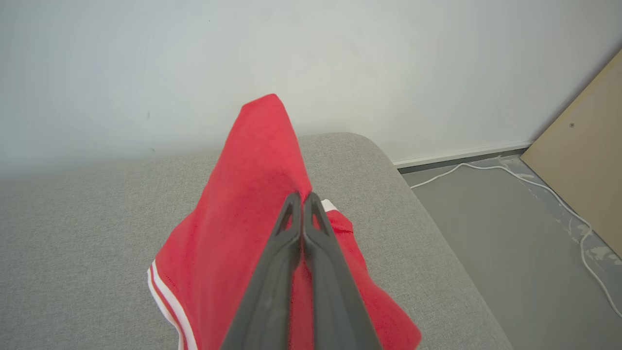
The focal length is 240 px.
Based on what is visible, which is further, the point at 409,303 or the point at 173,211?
the point at 173,211

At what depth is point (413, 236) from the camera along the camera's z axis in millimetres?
325

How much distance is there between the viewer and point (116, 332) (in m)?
0.228

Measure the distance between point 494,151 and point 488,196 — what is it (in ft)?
0.696

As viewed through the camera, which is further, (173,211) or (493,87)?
(493,87)

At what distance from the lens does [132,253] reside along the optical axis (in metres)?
0.280

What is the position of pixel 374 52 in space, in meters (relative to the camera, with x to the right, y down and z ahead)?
(0.136, -0.258, 0.496)

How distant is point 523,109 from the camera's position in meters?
0.770

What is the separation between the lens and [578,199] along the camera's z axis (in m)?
0.804

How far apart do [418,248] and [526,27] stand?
2.062ft

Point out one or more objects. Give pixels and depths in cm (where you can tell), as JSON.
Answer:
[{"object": "garment", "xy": [243, 203]}, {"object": "wall", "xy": [146, 63], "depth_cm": 40.2}, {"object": "floor", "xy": [510, 233]}, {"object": "white cable", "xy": [558, 199]}]

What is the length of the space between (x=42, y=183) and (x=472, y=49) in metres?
0.883

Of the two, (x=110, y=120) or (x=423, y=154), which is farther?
(x=423, y=154)

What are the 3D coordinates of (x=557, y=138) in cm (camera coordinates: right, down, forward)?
(90.4, -13.6, 83.3)

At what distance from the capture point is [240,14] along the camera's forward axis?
0.387m

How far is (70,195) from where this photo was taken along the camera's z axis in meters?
0.334

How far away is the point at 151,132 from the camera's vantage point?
0.503 meters

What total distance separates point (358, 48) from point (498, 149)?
76.9cm
